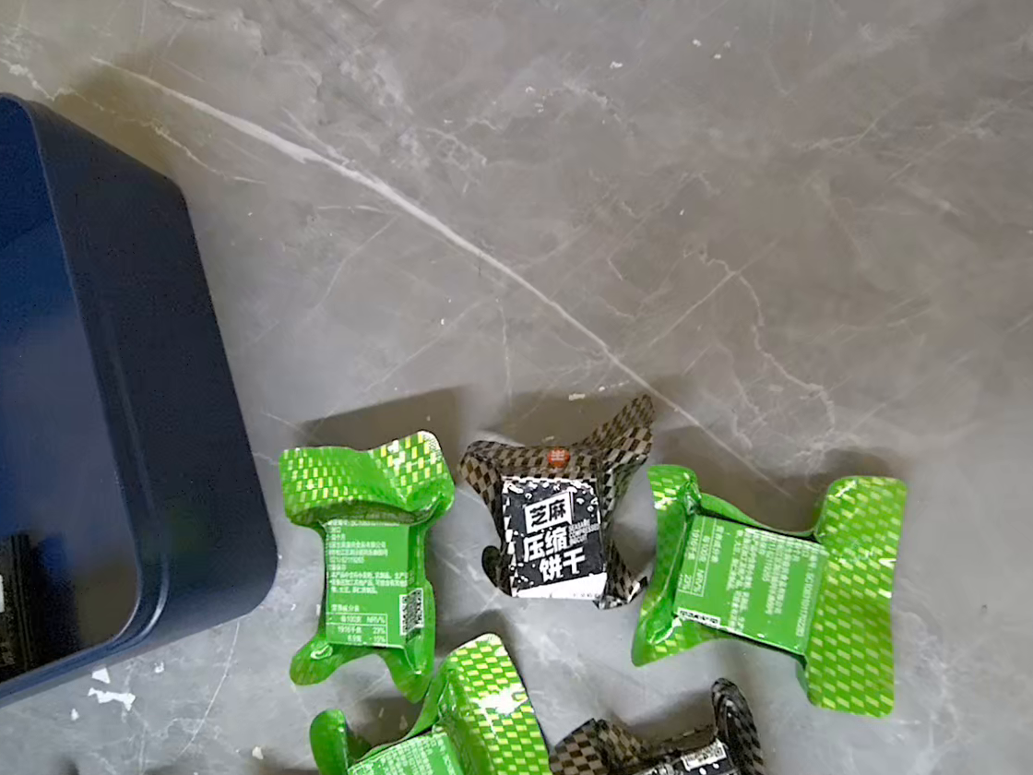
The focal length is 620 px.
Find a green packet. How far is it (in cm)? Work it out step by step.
Pixel: (793, 592)
Edges: (651, 583), (890, 597)
Span in the image = √((890 − 651)² + (597 − 583)²) = 239 px
Actual span ≈ 7.7 cm
Distance from the camera = focal length × actual span / span in the image = 620 × 7.7 / 239 = 20.0 cm
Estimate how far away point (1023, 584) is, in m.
0.195
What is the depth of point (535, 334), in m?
0.233
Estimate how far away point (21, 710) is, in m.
0.276
